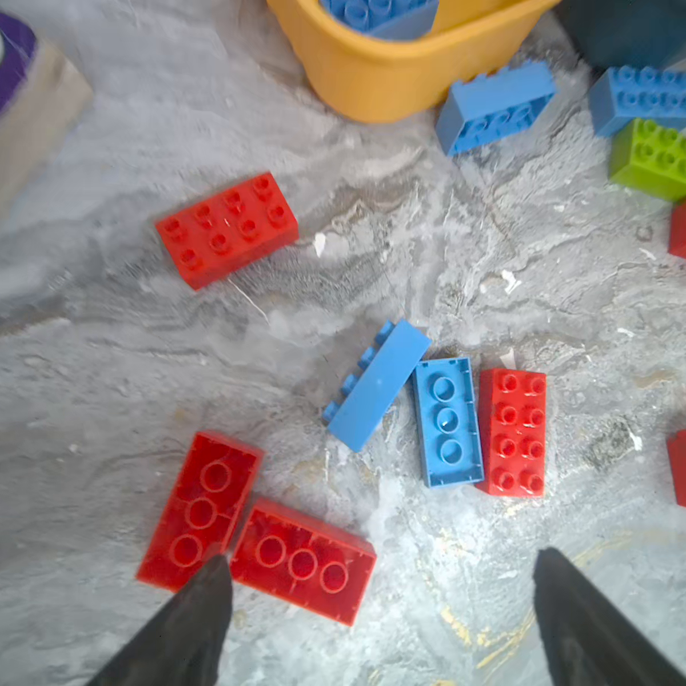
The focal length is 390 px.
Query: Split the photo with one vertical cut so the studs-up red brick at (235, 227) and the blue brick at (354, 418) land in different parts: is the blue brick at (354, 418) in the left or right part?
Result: Right.
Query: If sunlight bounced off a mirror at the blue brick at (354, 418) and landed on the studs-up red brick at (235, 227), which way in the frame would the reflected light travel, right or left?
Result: Left.
